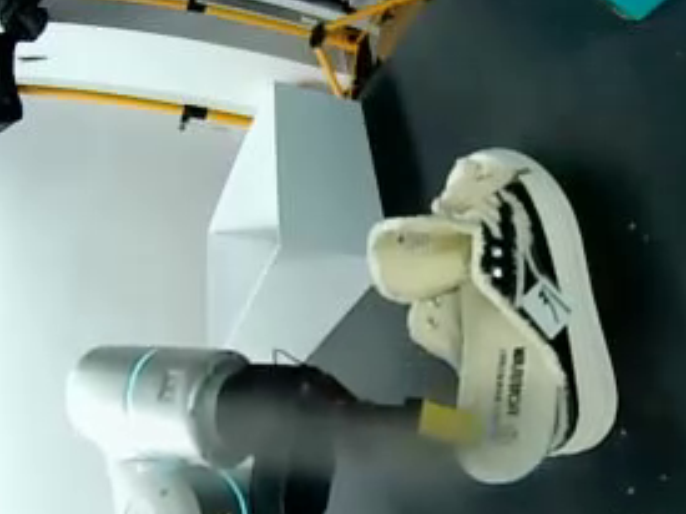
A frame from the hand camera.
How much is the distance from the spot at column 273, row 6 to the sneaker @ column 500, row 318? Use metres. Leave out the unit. 2.55
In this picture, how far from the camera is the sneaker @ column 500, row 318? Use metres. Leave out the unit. 0.34
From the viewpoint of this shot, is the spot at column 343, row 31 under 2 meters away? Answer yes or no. No.
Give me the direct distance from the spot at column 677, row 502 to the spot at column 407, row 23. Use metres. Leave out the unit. 2.27
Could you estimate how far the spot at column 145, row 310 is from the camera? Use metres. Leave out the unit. 1.79
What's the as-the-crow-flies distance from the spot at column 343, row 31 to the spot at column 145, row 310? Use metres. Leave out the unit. 1.58
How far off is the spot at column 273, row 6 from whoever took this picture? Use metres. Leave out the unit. 2.47
